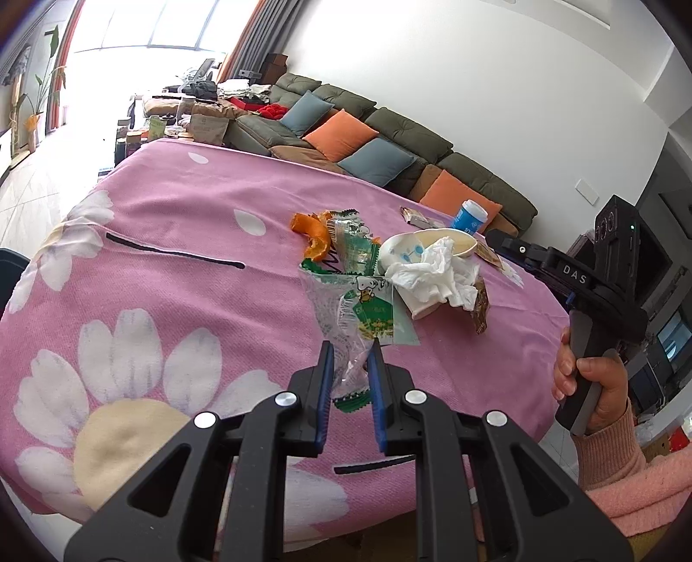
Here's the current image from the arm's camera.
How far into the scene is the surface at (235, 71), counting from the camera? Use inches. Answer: 89.7 in.
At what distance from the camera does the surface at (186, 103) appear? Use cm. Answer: 110.8 cm.
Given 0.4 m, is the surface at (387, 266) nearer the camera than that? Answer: Yep.
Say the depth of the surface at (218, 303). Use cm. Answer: 15.3 cm.
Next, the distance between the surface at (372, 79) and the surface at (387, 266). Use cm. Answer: 234.5 cm.
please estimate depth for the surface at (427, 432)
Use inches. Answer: 2.4 in.
